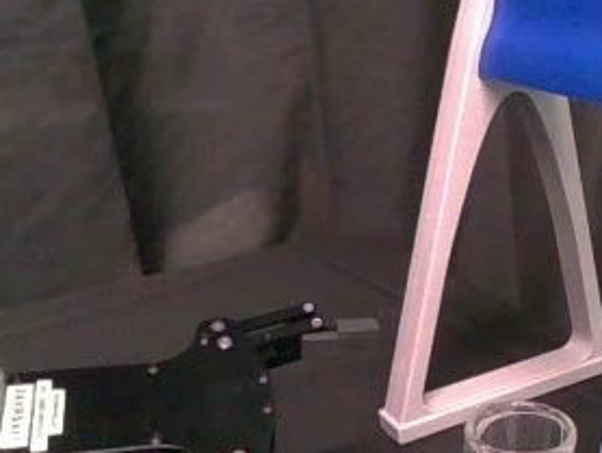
From where the picture was taken, the point at 215,397 is about 33.3 centimeters away.
As the crow flies, the point at 317,410 to the point at 507,378 is 13.0 centimeters.
Of the point at 317,410 and the point at 120,61, the one sitting further away is the point at 120,61.
Between the point at 79,85 and the point at 507,378, the lens is nearest to the point at 507,378.
Judging by eye, the point at 304,22 is 76.1 centimeters from the camera.
The straight-line distance between the point at 237,406 and the point at 79,85 is 43.8 centimeters.
